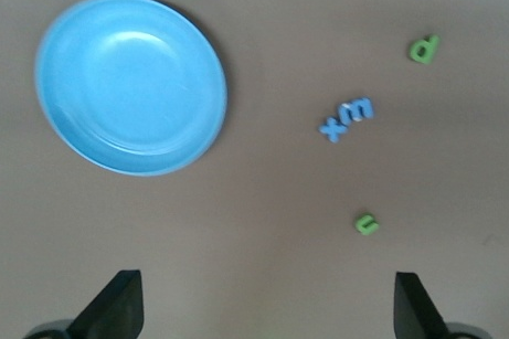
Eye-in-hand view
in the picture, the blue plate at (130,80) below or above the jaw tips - above
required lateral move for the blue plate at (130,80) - left
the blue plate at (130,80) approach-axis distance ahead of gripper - 32.1 centimetres
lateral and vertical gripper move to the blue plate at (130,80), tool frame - 17.3 centimetres left, 9.4 centimetres up
